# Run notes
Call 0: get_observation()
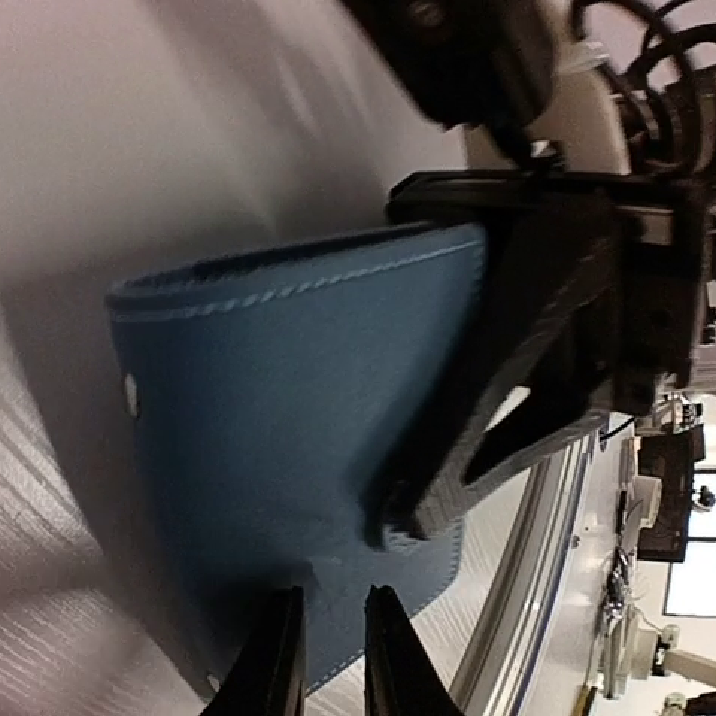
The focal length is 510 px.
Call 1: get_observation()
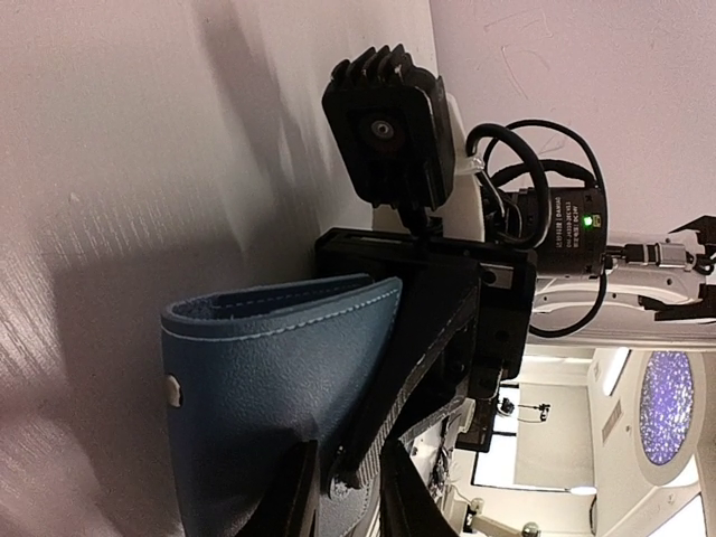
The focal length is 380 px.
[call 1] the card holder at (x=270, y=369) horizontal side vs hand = left
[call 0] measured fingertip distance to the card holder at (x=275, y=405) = 4.8 centimeters
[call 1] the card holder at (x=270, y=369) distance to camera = 7.8 centimeters
